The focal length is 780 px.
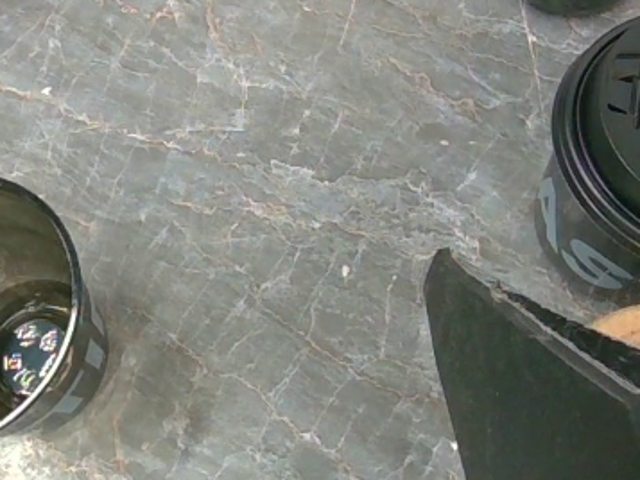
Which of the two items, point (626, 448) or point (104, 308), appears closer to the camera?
point (626, 448)

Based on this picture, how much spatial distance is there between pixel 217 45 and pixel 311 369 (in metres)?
0.162

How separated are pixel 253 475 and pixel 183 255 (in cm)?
9.5

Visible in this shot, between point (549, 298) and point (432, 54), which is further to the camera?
point (432, 54)

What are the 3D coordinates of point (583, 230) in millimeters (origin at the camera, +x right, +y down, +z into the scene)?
(86, -4, 271)

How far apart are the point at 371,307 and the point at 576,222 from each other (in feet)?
0.302

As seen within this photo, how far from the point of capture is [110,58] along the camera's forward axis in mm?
368

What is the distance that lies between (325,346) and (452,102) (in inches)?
4.98

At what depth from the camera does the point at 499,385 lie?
0.119m

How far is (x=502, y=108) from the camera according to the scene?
35.9 centimetres

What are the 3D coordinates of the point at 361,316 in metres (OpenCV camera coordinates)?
(0.016, 0.031, 0.327)

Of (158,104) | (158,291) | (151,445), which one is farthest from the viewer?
(158,104)

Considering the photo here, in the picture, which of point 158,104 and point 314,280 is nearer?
point 314,280

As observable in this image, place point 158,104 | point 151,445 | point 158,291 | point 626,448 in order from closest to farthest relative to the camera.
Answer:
1. point 626,448
2. point 151,445
3. point 158,291
4. point 158,104

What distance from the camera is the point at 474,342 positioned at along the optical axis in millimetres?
129

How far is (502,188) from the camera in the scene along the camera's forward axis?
0.347 metres

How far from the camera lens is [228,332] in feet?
1.065

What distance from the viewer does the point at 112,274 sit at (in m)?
0.332

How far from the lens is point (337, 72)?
1.199 ft

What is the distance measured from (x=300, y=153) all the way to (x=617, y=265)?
0.140m

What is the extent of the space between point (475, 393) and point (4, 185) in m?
0.173

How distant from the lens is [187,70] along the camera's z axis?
36.6cm

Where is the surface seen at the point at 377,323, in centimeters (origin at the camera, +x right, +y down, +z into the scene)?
(2.2, 3.4, 32.7)
